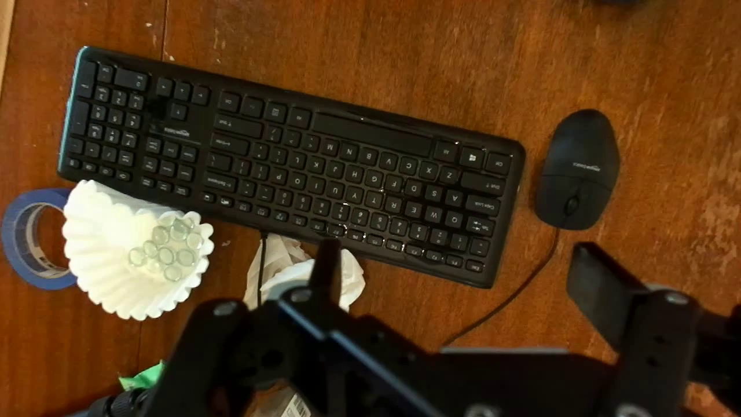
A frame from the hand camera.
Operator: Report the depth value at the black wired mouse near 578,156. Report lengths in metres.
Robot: 0.357m
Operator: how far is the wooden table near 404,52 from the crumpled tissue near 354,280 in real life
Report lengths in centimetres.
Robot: 22.1cm
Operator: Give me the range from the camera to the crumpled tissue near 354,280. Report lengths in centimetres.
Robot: 41.5cm
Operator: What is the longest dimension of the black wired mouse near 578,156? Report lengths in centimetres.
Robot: 10.6cm
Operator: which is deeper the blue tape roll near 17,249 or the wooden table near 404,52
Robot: the blue tape roll
